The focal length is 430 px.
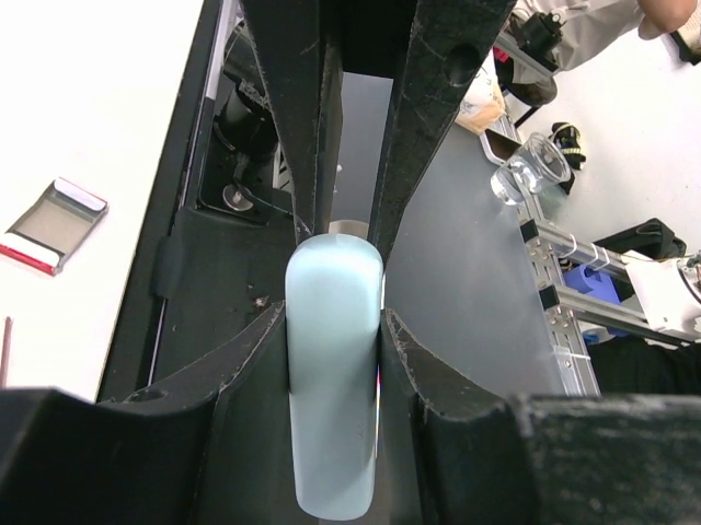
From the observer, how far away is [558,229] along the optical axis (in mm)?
716

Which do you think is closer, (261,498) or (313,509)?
(261,498)

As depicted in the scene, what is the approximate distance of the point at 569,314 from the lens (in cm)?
63.6

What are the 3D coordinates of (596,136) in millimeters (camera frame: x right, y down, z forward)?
(1325, -701, 2277)

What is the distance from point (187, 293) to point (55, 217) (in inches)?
4.30

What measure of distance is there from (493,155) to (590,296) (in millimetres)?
277

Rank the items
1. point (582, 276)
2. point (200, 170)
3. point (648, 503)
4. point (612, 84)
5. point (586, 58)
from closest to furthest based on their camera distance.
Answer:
point (648, 503), point (200, 170), point (582, 276), point (586, 58), point (612, 84)

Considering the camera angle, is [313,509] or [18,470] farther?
[313,509]

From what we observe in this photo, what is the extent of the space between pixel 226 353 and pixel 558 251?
0.715m

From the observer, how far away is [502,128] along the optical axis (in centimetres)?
81.0

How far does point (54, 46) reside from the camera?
38.0cm

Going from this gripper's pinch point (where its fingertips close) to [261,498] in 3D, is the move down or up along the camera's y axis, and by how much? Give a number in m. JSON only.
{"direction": "down", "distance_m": 0.033}

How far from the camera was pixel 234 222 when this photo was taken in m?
0.400

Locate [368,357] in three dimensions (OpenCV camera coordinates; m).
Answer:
(0.006, 0.027, 0.128)

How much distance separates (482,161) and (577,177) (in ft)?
6.331

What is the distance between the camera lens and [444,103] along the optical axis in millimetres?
104

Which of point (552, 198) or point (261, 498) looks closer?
point (261, 498)

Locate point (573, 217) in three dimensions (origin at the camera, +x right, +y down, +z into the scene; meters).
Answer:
(1.218, -0.272, 2.315)

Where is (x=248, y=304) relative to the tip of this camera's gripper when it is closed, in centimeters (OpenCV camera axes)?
(-8.1, 1.5, 22.0)

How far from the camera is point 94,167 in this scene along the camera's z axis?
35.0cm

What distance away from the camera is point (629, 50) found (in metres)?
2.186

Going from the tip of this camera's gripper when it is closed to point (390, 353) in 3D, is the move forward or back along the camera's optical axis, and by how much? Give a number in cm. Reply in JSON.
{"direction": "back", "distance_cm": 4.7}

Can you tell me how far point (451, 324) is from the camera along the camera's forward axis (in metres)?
0.506

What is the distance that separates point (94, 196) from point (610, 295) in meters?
0.786

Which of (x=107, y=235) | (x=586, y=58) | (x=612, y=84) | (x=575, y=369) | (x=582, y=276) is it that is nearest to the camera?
(x=107, y=235)

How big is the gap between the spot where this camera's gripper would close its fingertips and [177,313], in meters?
0.227

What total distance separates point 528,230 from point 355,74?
360mm
